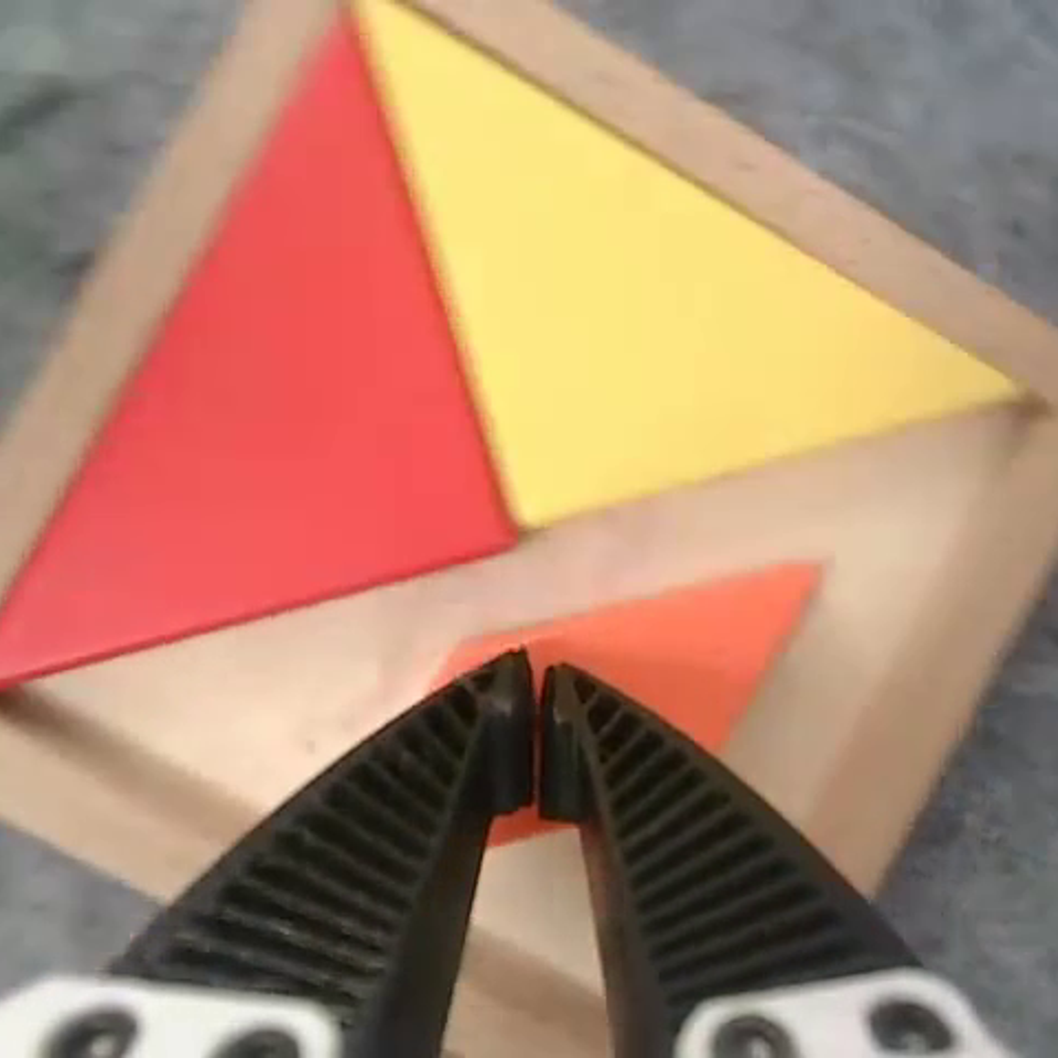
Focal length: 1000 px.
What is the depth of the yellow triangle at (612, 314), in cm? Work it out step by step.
Actual span ≈ 4.7 cm
Opposite edges: (505, 486), (694, 183)
Span in the image = √((694 - 505)² + (486 - 183)²) = 357 px
Depth = focal length · actual span / span in the image = 1000 · 4.7 / 357 = 13.2 cm
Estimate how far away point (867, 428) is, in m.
0.14
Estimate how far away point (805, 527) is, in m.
0.14
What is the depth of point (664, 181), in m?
0.13
